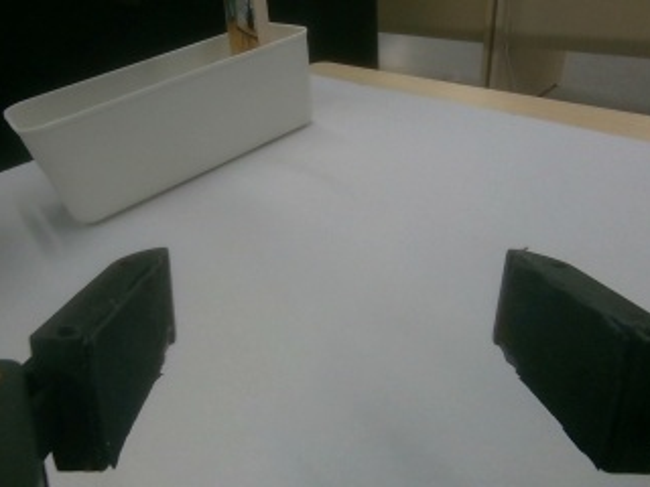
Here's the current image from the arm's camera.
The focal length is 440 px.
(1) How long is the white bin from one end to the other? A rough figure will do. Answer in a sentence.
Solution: That's around 0.25 m.
